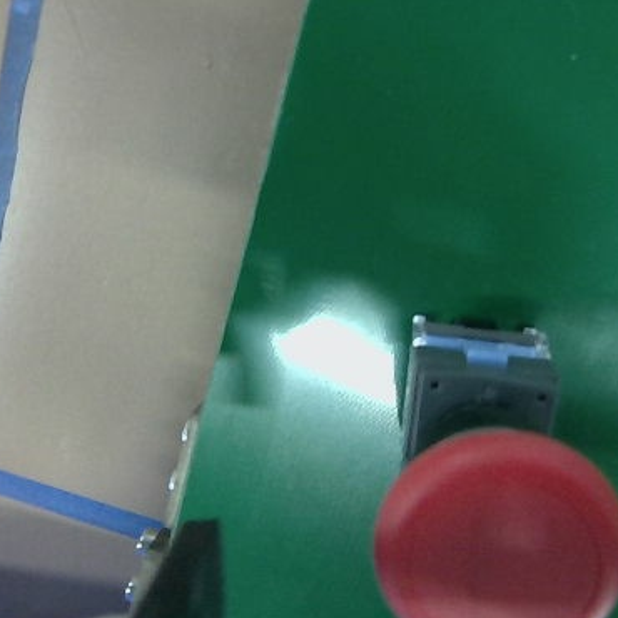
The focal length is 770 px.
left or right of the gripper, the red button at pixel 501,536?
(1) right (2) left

1

